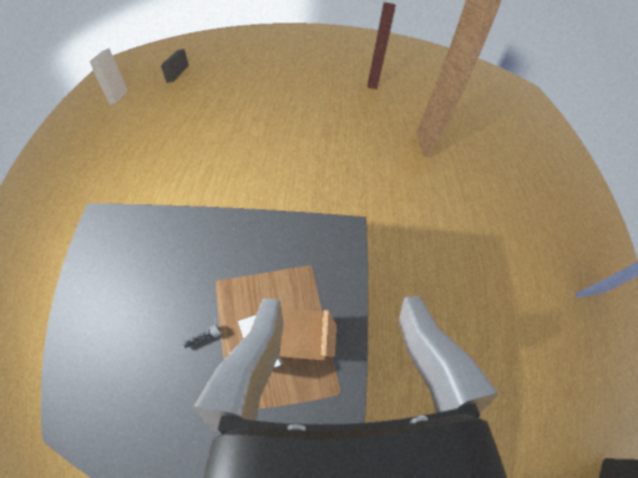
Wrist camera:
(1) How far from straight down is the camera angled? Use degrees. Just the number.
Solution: 27
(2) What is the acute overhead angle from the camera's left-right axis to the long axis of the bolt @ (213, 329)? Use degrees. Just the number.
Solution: 30
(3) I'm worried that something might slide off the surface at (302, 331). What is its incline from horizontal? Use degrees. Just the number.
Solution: 0
